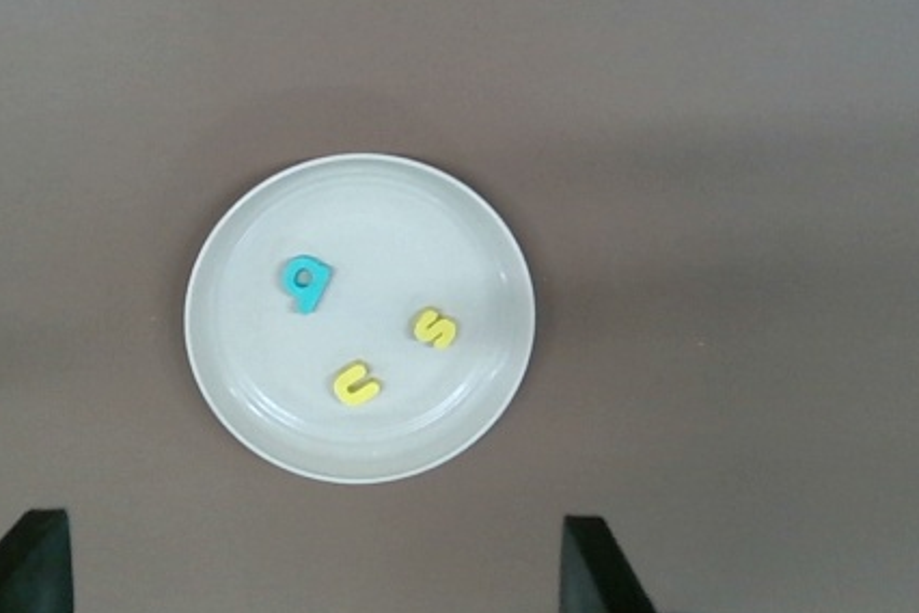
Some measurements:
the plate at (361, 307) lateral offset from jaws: Right 0.4 centimeters
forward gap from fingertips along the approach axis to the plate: 32.5 centimeters
